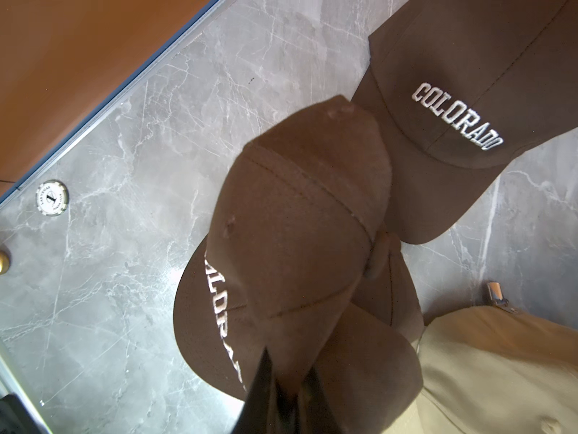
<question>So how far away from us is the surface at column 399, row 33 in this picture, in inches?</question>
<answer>Around 8.5 in</answer>
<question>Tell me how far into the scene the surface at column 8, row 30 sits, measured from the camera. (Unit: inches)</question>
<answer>Around 7.7 in</answer>
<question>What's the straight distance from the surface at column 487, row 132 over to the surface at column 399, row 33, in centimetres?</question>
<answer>Around 11.3 cm</answer>
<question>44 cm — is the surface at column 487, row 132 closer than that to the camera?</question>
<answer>Yes</answer>
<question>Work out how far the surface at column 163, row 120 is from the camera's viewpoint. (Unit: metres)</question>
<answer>Around 0.276 m</answer>
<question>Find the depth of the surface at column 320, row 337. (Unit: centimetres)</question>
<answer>Around 7.5 cm</answer>
